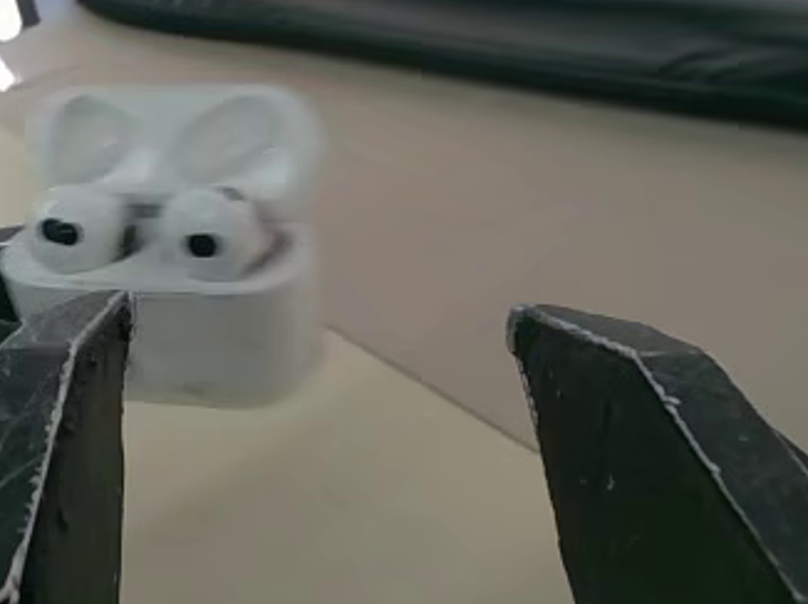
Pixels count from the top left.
**so where's the rounded white earbud relative to the camera? x, y, z please, in mm, axes x right, y down, z forward.**
(-31, 1, 160)

